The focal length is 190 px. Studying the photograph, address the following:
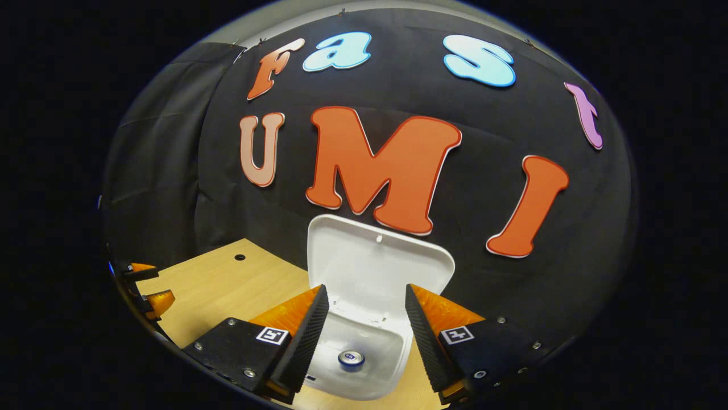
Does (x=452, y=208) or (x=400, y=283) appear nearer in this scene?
(x=400, y=283)

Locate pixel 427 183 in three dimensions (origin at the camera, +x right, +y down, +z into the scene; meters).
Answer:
(0.127, -0.060, 0.350)

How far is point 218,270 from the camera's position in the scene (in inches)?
19.74

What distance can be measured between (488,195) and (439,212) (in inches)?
4.71

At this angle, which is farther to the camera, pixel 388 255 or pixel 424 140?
pixel 424 140

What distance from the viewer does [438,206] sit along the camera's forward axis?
36.6 cm

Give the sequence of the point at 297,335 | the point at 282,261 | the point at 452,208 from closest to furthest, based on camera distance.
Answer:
the point at 297,335 → the point at 452,208 → the point at 282,261

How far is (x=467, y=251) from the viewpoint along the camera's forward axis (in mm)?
379

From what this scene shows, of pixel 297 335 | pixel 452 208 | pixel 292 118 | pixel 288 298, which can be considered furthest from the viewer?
pixel 288 298

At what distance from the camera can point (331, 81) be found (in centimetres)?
34.3

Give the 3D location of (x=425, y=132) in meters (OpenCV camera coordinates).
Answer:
(0.118, -0.172, 0.317)

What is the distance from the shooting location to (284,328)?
75 millimetres

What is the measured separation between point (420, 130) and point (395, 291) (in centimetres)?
32.2

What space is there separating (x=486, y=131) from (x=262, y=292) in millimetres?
802

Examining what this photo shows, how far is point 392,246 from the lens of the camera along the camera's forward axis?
18.4cm

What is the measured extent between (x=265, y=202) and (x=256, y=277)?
32.6cm

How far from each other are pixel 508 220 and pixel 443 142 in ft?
0.79

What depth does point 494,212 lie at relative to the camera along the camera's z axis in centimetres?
32.3

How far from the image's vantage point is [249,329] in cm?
5.9

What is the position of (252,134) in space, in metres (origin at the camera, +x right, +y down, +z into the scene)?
(-0.405, -0.308, 0.506)

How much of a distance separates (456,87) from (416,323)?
0.43 metres

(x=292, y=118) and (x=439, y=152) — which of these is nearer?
(x=439, y=152)

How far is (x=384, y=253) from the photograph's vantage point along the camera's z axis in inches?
7.50
